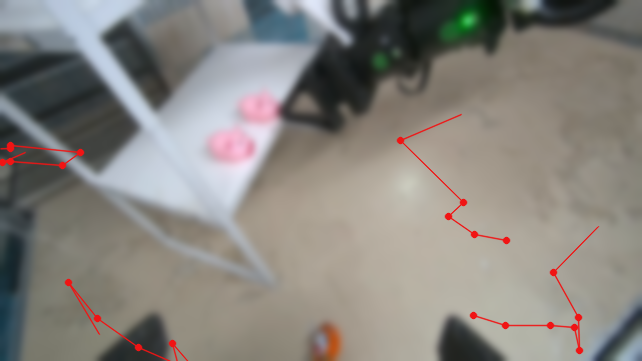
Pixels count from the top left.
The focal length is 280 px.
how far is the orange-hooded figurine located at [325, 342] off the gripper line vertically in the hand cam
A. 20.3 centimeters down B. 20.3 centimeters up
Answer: A
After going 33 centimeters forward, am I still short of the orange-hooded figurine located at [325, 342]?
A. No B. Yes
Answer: A
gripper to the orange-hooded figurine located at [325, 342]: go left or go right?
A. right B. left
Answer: A
